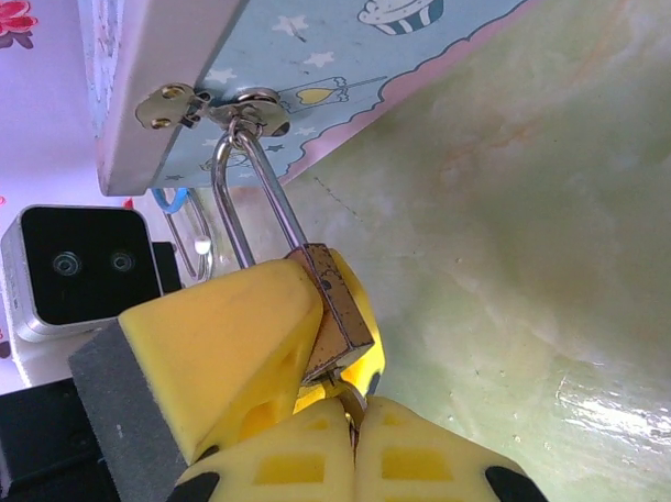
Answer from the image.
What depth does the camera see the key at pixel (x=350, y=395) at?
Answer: 0.091 metres from the camera.
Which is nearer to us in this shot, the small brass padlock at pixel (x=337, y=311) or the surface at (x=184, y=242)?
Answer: The small brass padlock at pixel (x=337, y=311) sits closer.
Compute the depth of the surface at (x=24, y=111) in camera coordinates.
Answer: Close to 0.642 metres.
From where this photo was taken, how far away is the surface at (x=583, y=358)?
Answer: It's roughly 0.100 metres from the lens.
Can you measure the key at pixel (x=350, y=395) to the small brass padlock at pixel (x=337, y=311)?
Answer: Just about 0.019 metres.
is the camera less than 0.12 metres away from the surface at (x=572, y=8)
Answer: yes
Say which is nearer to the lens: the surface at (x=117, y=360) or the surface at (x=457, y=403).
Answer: The surface at (x=117, y=360) is in front.
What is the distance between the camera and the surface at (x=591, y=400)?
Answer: Looks like 0.100 metres.
